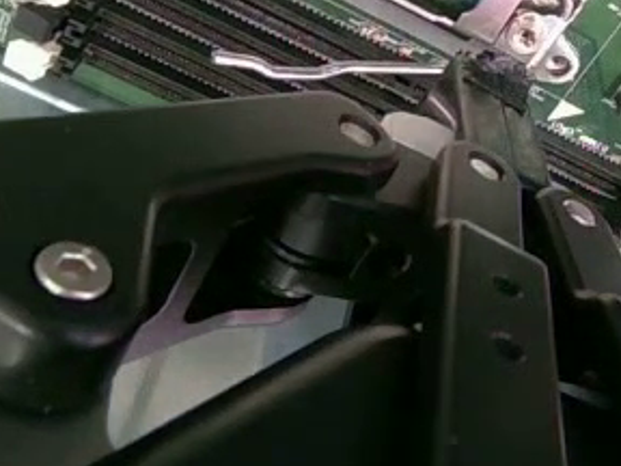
What is the distance between the camera and point (322, 395)?
=> 3.1 inches
What is the distance between the camera and the lever seen at (365, 70)?
=> 7.7 inches
What is the distance between the camera and point (108, 182)?
=> 3.4 inches
What is the distance between the camera and point (292, 152)?
=> 4.1 inches
What is the distance between the camera and point (484, 152)?
=> 5.0 inches
What is the distance between the camera and point (199, 154)?
=> 3.8 inches
What is the distance between the camera and point (283, 35)?
=> 7.7 inches
Find the depth of point (257, 78).
=> 7.9 inches
